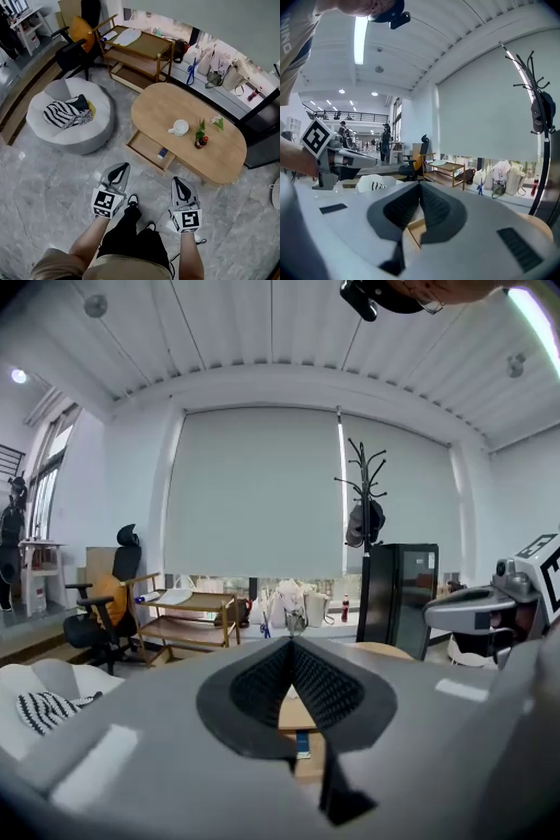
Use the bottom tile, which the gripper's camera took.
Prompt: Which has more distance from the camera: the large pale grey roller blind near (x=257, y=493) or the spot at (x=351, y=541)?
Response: The large pale grey roller blind near (x=257, y=493), I'd say.

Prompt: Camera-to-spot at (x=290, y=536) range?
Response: 1.49 metres, roughly.

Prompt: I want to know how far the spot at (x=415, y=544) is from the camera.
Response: The spot at (x=415, y=544) sits about 0.87 metres away.

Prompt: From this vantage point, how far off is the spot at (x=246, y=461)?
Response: Looks like 1.47 metres.

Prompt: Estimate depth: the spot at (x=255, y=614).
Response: Maybe 1.32 metres.

